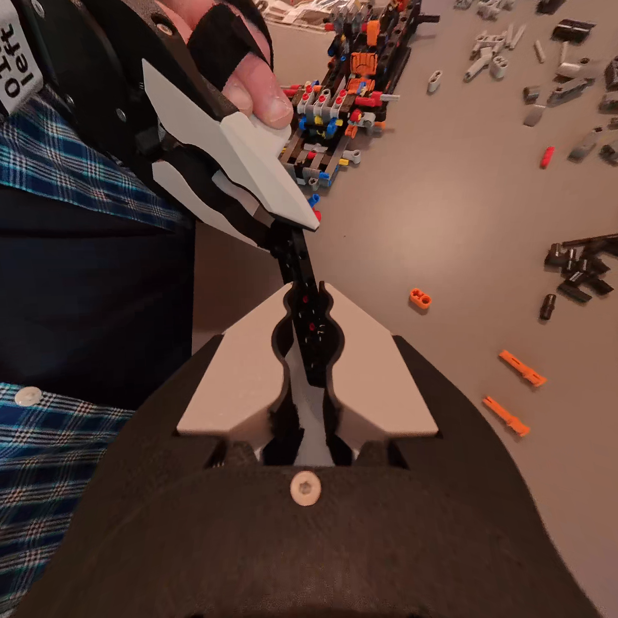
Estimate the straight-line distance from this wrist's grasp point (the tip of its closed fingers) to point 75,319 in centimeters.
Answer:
17.3

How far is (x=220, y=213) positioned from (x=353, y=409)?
0.140 meters

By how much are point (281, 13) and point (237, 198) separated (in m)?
0.346

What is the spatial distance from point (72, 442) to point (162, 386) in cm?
17.5

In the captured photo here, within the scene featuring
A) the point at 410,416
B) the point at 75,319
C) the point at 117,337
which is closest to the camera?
the point at 410,416

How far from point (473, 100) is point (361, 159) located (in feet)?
0.341

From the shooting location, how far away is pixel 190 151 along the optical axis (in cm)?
15.7

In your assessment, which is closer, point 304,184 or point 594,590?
point 594,590

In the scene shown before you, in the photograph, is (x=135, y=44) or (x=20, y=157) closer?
(x=135, y=44)

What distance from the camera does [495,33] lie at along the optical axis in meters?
0.237

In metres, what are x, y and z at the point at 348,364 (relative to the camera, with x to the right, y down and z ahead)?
(0.012, 0.018, 0.082)

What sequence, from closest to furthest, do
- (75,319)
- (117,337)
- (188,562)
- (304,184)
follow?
(188,562) < (75,319) < (117,337) < (304,184)

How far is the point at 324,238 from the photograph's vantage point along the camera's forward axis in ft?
0.729

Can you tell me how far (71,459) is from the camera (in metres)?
0.182

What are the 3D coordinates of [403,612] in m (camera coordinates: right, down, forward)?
(0.013, 0.043, 0.037)

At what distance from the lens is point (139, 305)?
0.221 meters

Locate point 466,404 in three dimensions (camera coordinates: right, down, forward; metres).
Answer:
(0.043, 0.026, 0.070)

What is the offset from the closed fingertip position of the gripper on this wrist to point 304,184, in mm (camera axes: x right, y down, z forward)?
(-5, -101, 90)

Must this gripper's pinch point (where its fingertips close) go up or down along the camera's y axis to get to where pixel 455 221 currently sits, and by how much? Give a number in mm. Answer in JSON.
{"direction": "up", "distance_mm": 52}

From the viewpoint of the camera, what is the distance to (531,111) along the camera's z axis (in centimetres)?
20.0

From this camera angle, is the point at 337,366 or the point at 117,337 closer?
the point at 337,366

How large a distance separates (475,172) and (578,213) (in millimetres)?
73

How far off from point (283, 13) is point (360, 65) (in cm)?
20.3

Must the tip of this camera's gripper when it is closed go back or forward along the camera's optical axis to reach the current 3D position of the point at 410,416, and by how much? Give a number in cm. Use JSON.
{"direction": "back", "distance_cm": 8.6}

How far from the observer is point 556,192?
18.3cm

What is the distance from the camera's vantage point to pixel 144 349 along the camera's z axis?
0.222 metres

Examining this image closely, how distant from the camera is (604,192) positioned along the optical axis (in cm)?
17.5
